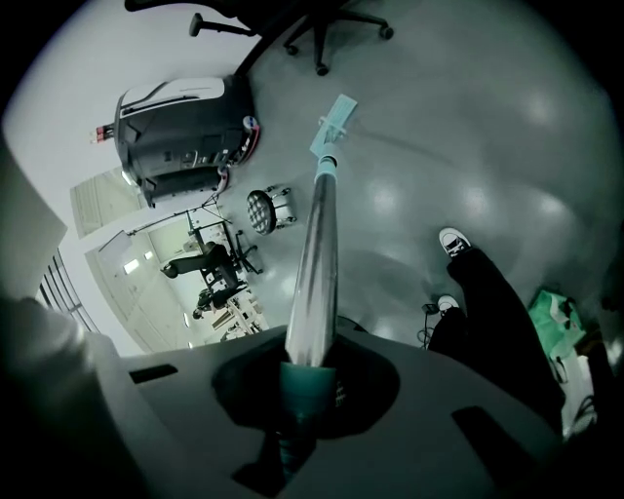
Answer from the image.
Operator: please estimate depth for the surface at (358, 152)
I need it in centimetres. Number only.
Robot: 62.9
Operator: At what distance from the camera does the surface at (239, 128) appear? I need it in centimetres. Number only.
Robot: 85.3
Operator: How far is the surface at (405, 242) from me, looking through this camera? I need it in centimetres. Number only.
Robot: 65.6
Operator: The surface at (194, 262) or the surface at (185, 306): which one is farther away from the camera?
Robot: surface at (185, 306)
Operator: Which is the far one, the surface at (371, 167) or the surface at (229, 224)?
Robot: surface at (229, 224)
